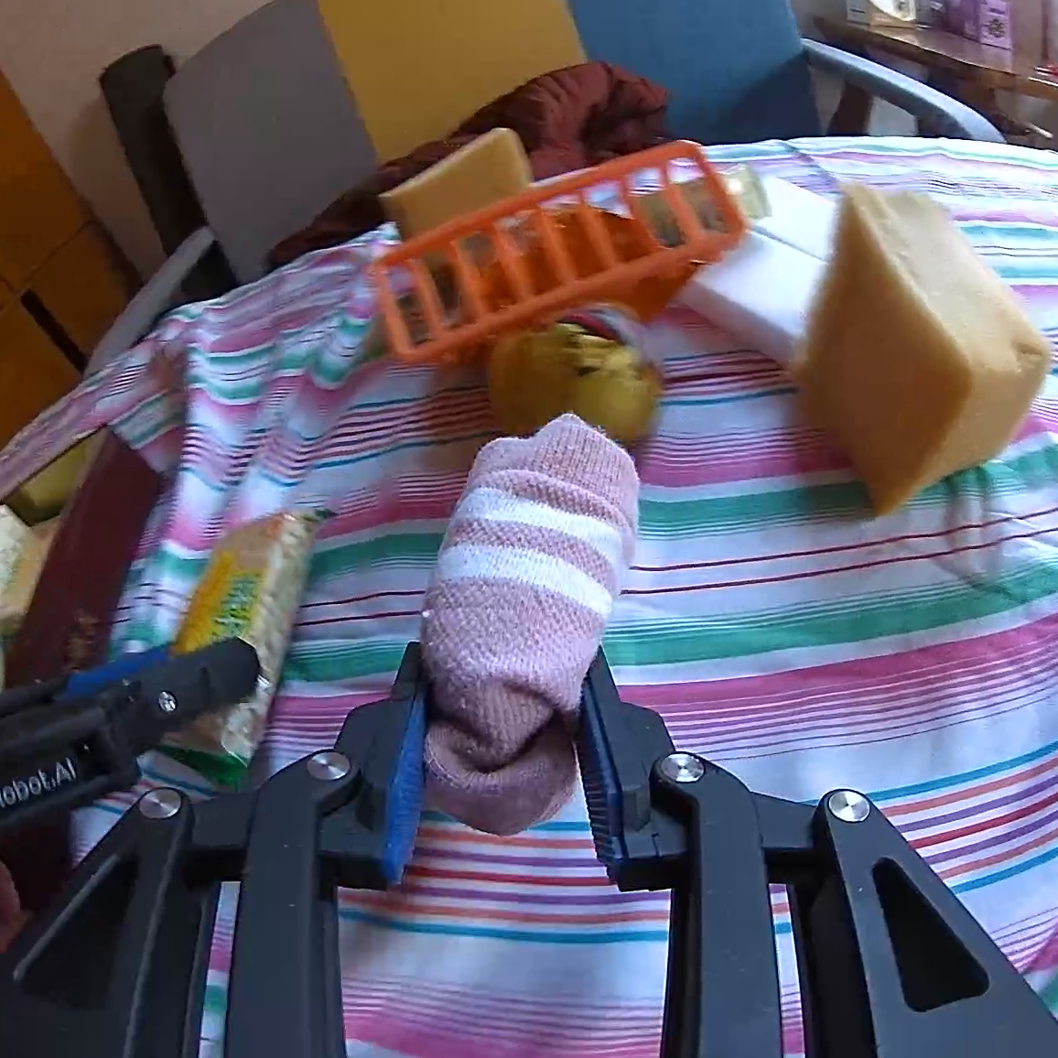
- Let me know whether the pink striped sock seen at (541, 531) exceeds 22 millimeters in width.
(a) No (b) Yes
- (b)
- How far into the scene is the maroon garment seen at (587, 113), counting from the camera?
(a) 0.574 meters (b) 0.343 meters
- (a)
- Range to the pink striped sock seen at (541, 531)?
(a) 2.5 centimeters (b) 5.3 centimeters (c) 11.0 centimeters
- (c)
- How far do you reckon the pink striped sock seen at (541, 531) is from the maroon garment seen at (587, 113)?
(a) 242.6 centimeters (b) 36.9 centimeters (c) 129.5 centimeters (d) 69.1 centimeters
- (d)
